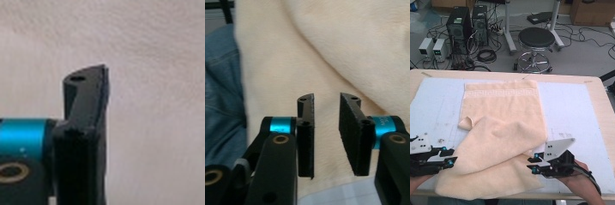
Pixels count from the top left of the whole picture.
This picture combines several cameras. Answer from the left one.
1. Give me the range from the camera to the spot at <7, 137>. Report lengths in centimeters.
Looks like 8.1 cm.
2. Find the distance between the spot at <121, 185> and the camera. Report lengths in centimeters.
The spot at <121, 185> sits about 18.3 cm away.
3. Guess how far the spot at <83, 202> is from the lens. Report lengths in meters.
About 0.078 m from the camera.
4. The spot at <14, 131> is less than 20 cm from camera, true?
yes
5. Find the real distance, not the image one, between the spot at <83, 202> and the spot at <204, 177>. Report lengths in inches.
That's roughly 4.8 in.
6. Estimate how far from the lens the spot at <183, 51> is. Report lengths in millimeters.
It's 220 mm away.
